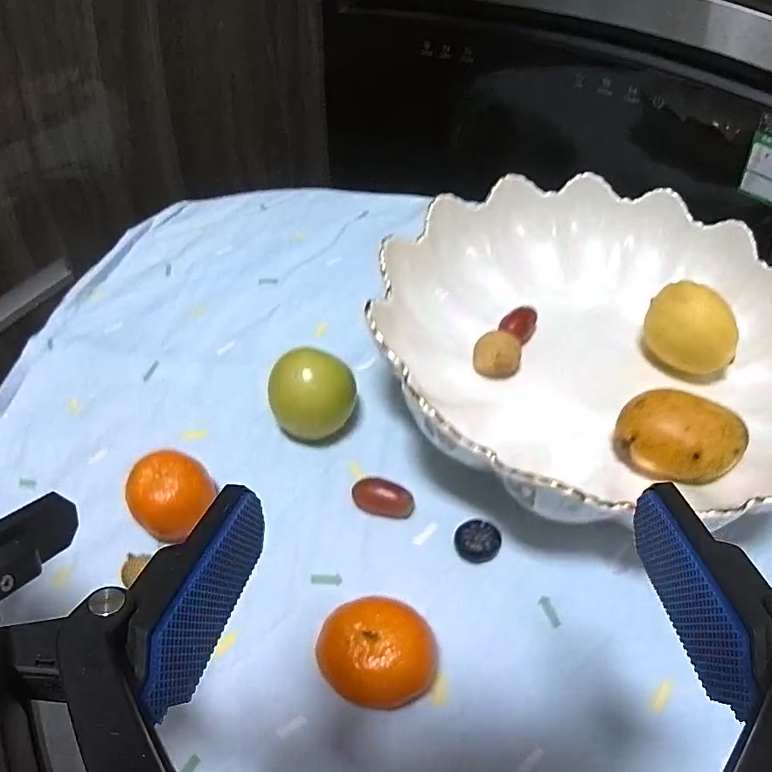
Depth comparison of the orange and the green fruit seen at x=311, y=395: the farther is the green fruit.
The width across the green fruit seen at x=311, y=395 works out to 5 centimeters.
Of the red fruit seen at x=384, y=497 and the bowl, the shallower in depth is the red fruit.
